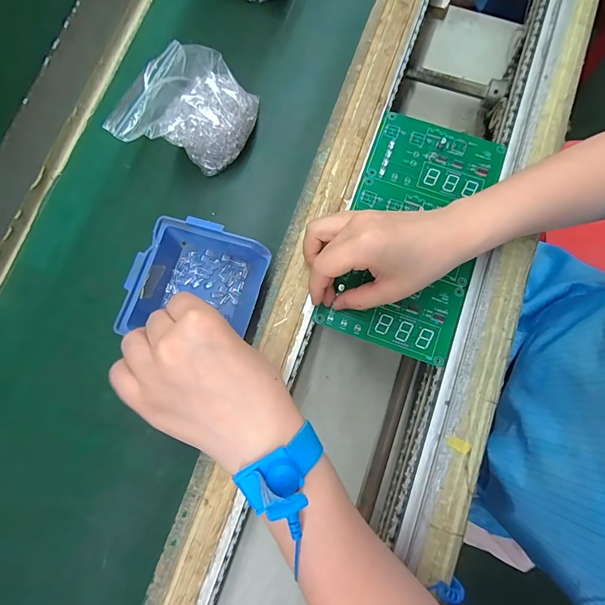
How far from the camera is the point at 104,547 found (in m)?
0.284

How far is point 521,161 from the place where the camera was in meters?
0.342

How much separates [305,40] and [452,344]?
345mm

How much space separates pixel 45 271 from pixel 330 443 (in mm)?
342

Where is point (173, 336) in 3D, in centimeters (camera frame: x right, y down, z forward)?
(-7.0, 1.8, 19.2)

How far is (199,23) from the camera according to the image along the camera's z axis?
36.4 cm

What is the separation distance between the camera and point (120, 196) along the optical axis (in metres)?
0.343

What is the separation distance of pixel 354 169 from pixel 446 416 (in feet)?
0.784

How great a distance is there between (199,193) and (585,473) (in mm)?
364

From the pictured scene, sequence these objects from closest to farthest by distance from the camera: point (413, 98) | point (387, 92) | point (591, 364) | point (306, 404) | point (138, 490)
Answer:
1. point (591, 364)
2. point (138, 490)
3. point (387, 92)
4. point (306, 404)
5. point (413, 98)

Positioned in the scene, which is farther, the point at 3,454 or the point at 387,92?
the point at 387,92

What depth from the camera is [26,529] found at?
0.286 meters

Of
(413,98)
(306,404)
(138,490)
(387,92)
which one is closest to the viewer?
(138,490)

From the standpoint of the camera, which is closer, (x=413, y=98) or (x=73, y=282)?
(x=73, y=282)

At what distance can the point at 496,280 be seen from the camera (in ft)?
1.048

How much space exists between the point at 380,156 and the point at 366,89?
69mm

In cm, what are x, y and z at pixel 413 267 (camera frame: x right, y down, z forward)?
(8.4, -2.7, 26.8)

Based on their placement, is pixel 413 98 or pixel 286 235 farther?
pixel 413 98

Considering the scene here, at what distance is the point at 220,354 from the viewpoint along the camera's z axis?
7.80 inches

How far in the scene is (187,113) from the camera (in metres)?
0.298

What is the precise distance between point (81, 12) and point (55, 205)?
0.171 metres

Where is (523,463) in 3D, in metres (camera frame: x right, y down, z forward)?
(0.170, 0.124, 0.274)

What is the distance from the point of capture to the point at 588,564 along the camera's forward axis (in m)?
0.202
